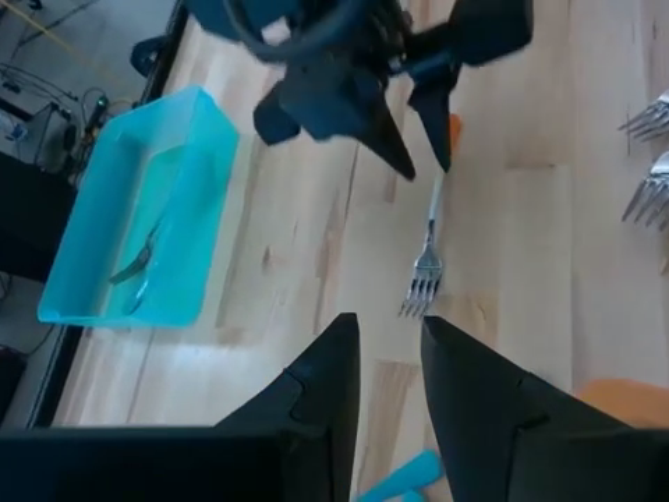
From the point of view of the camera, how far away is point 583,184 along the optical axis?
28.8cm

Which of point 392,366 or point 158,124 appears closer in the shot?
point 392,366

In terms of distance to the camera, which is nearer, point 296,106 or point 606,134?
point 296,106

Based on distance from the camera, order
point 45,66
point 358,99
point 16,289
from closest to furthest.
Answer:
point 358,99
point 16,289
point 45,66

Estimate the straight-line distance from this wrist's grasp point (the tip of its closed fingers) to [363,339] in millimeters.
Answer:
232

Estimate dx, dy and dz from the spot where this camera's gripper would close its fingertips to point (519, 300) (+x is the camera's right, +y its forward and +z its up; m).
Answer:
(0.105, 0.175, -0.011)

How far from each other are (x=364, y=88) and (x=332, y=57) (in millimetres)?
23

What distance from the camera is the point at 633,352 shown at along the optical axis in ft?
0.79

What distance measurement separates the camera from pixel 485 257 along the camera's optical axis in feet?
1.01

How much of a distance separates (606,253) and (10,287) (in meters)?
3.20

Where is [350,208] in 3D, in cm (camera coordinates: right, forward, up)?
(1.4, 38.9, 3.6)

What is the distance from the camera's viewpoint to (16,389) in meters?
2.27

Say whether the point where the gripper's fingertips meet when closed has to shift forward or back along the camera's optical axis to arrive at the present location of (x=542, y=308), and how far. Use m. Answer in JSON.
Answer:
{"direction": "forward", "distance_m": 0.166}

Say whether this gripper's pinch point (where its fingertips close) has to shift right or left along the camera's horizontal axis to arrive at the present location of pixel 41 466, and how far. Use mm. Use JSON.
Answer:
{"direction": "left", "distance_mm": 37}

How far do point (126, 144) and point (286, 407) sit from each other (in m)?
0.60

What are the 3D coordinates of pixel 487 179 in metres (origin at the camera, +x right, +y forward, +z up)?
(0.112, 0.328, 0.053)

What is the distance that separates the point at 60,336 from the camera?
0.55 meters

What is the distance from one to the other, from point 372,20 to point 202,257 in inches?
11.46

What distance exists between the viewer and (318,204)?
0.41 metres

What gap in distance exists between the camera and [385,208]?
36.9 centimetres

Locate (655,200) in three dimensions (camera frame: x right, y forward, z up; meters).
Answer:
(0.192, 0.261, 0.030)

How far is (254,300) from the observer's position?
41.2 centimetres

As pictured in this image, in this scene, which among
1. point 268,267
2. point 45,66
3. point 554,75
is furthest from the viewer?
point 45,66

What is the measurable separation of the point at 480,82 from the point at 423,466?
0.29m

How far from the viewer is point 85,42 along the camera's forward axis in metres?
3.50

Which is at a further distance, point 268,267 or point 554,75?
point 268,267

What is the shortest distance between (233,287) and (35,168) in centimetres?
269.6
